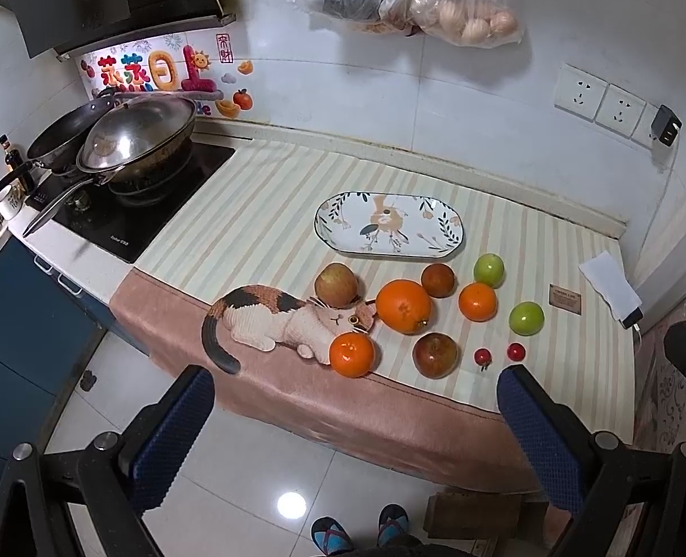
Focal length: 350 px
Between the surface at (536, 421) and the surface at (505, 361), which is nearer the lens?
The surface at (536, 421).
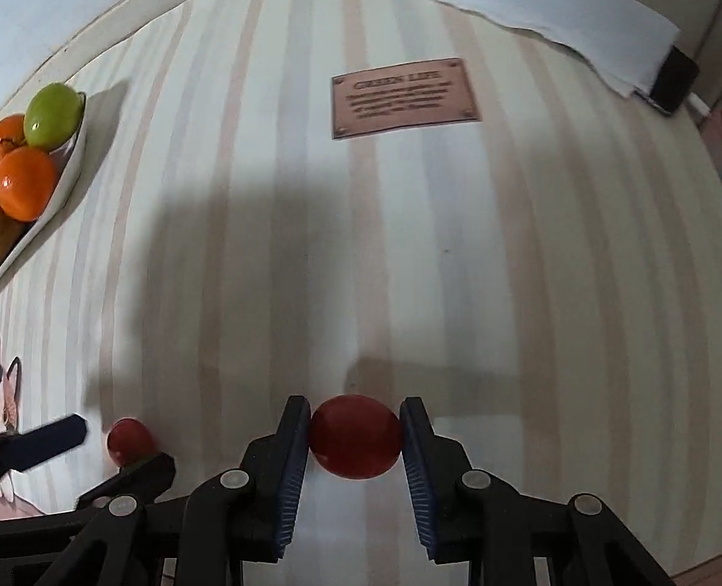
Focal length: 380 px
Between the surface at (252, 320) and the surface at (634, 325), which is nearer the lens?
The surface at (634, 325).
